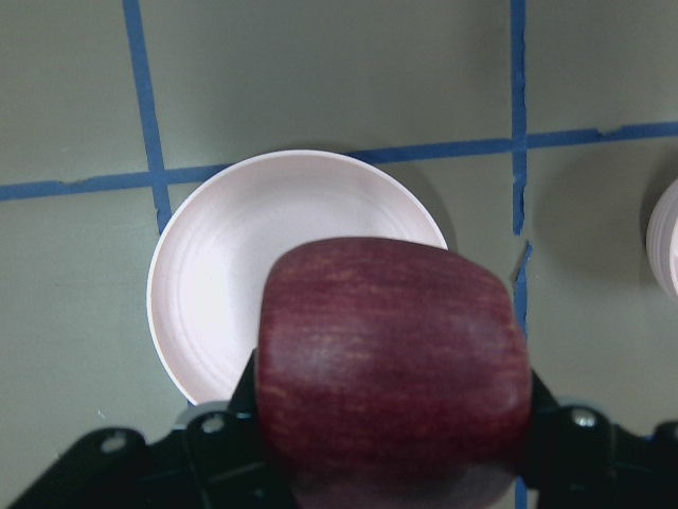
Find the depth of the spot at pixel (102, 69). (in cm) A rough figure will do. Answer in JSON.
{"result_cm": 31}
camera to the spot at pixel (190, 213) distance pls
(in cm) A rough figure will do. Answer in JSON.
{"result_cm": 31}
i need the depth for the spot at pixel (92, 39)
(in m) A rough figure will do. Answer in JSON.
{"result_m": 0.31}
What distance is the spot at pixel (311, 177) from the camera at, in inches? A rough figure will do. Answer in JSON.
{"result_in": 12}
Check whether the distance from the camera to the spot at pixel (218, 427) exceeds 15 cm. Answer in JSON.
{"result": false}
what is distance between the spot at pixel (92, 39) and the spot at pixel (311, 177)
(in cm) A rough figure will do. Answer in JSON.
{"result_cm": 16}
